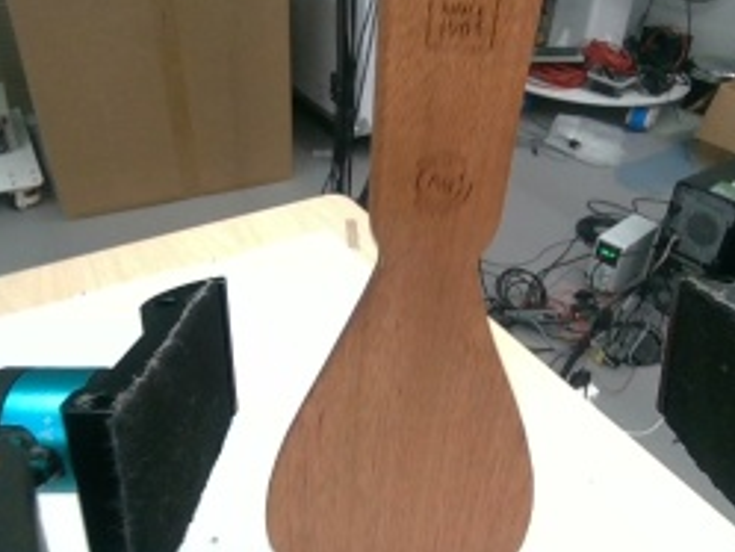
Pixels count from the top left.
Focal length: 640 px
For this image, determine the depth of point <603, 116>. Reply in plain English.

Somewhere near 285cm.

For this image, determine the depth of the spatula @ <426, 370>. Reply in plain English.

Somewhere near 15cm.

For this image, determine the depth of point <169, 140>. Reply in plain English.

Somewhere near 202cm.

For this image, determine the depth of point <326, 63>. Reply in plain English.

Somewhere near 239cm.

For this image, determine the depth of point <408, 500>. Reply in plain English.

Somewhere near 17cm.

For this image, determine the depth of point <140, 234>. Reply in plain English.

Somewhere near 195cm.

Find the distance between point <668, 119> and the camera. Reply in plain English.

Approximately 289cm.

